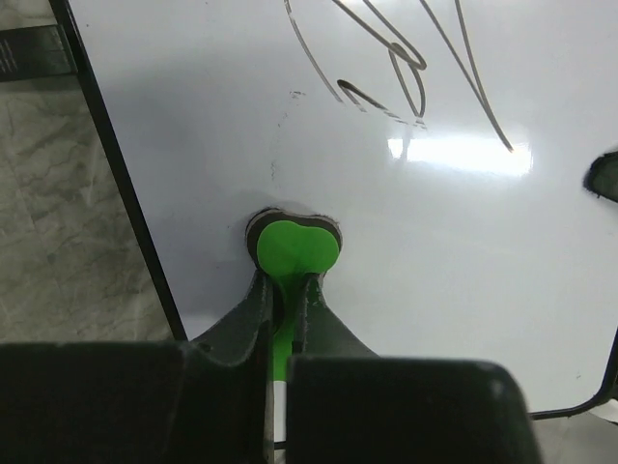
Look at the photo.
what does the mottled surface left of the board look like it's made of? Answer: Stone or a marble-look laminate
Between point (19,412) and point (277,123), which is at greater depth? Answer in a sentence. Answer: As for point (19,412) and point (277,123), the farther away is point (277,123).
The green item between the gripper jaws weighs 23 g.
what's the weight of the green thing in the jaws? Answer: The green item weighs 23 g.
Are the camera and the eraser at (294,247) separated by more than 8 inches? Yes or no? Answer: No
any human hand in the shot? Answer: No, none visible
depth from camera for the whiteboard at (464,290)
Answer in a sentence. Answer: In camera coordinates, the whiteboard at (464,290) has a depth of 6 inches.
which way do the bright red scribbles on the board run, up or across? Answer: The scribbles aren't bright red, they're a dull grey-brown, and they run mostly diagonally near the top.
